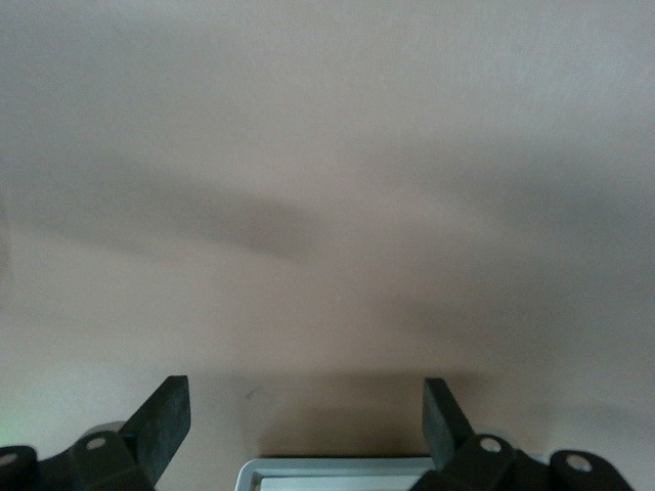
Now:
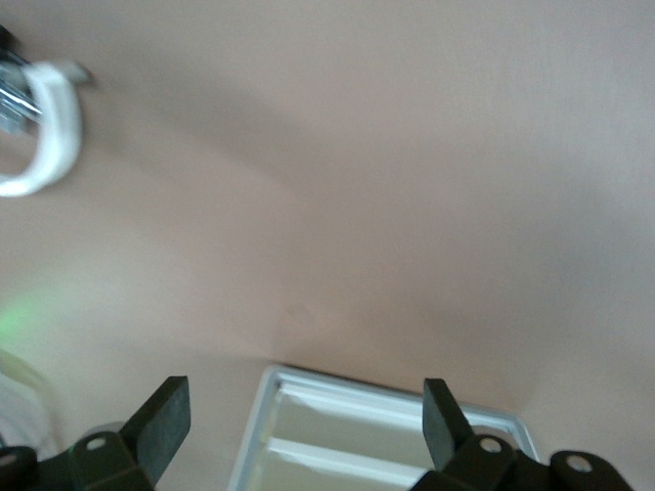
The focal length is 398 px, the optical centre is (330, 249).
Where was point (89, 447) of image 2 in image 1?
on the gripper
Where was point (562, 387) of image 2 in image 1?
[578, 413]
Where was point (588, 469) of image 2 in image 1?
on the gripper
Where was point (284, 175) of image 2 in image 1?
[189, 252]
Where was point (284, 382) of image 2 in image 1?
[262, 478]
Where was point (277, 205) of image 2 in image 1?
[193, 285]
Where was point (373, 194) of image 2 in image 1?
[292, 250]
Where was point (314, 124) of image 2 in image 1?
[204, 190]
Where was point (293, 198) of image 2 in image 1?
[207, 275]
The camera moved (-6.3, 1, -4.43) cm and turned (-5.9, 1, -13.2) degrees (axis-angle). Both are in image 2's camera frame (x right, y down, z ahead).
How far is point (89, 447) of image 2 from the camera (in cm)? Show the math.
In image 1: it moves with the camera, so can't triangulate
Depth ≈ 10.2 cm
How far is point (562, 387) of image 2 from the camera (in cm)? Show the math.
In image 1: (578, 413)
Lens distortion: small
Corrected for the turn = (578, 413) rotated by (5.9, -1, 13.2) degrees = (521, 414)
Disparity in x = 521 - 562 = -41 px
Pixels from centre = 521 - 330 = 191 px
Depth = (focal length · move right - pixels from centre · move ahead) / disparity = (398 · (-6.3) - 191 · (-4.43)) / (-41) = (-2507.4 - (-846.13)) / (-41) = -1661.27 / (-41) = 40.5 cm
